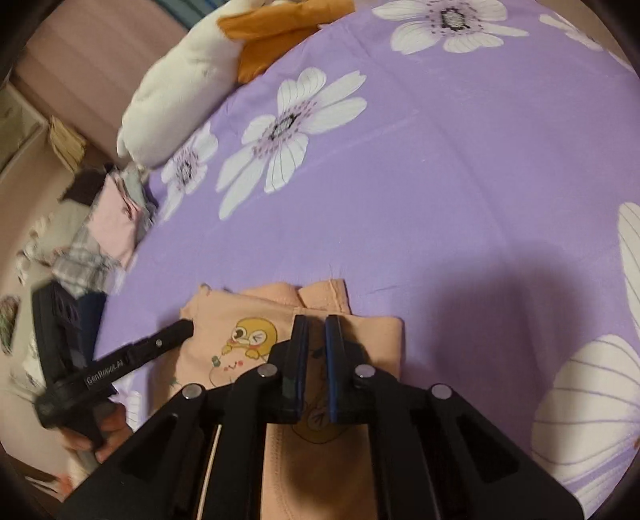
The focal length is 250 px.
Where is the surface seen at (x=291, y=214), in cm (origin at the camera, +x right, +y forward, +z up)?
(-2.3, 18.7, 3.7)

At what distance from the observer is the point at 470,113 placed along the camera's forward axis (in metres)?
0.13

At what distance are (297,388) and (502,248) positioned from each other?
0.10 m

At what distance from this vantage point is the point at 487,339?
0.08 m

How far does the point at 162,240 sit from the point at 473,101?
48.6cm

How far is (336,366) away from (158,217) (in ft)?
1.92

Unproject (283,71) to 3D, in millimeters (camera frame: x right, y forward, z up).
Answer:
(-61, 310, 311)

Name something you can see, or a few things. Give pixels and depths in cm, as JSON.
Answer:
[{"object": "garment", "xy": [248, 344], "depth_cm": 13.3}]

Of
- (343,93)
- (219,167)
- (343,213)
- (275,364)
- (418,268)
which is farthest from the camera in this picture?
(219,167)

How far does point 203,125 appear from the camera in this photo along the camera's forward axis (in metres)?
0.41

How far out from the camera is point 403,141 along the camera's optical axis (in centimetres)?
15.7

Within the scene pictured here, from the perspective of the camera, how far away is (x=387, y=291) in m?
0.12

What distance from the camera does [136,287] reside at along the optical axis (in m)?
0.38

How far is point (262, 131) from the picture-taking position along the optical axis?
1.057ft

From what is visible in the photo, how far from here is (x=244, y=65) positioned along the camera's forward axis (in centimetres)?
33.1

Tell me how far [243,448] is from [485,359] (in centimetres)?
9.1

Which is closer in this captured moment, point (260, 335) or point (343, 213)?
point (260, 335)

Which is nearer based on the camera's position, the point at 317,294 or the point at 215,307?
the point at 317,294
